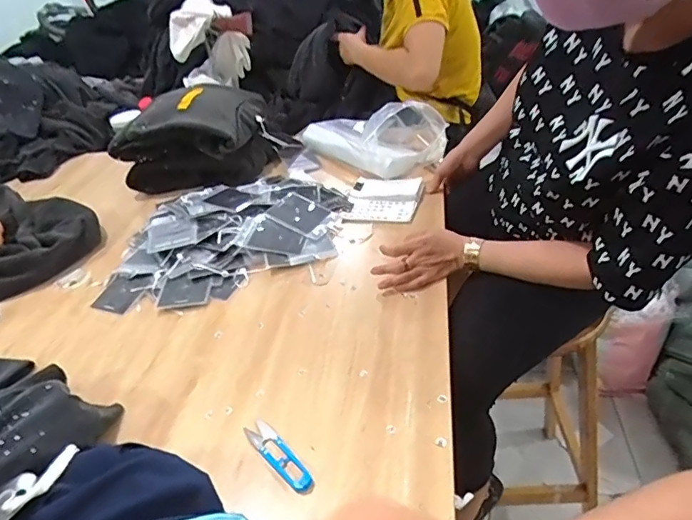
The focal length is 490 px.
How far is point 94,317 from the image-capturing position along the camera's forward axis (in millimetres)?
834

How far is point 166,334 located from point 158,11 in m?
1.407

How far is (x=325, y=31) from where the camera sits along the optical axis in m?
1.300

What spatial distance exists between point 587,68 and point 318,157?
2.377ft

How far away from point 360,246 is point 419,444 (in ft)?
1.296

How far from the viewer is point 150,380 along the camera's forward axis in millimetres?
704

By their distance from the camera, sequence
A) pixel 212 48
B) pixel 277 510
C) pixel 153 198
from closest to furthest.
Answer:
pixel 277 510
pixel 153 198
pixel 212 48

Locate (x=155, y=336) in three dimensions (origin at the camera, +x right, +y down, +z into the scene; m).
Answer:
(-0.300, 0.121, 0.778)

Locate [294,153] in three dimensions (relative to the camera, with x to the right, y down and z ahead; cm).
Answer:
(-12.8, -26.5, 123.7)

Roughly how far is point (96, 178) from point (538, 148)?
3.704 feet

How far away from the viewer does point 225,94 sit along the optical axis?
117.4 centimetres

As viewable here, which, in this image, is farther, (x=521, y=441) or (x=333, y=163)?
(x=521, y=441)

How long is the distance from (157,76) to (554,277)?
1.520 m

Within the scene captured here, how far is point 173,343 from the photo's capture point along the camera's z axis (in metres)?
0.756

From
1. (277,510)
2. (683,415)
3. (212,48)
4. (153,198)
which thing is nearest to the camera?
(277,510)

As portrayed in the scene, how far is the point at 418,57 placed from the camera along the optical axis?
4.017 feet

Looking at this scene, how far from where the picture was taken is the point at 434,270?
2.531 ft

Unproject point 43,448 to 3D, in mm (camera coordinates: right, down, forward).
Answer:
(-315, 196, 514)

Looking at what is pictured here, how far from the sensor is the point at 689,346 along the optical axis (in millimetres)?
1297

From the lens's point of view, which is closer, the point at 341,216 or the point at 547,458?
the point at 341,216

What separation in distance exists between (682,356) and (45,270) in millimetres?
1536

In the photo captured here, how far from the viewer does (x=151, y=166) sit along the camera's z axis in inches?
44.19

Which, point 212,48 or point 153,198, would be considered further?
point 212,48
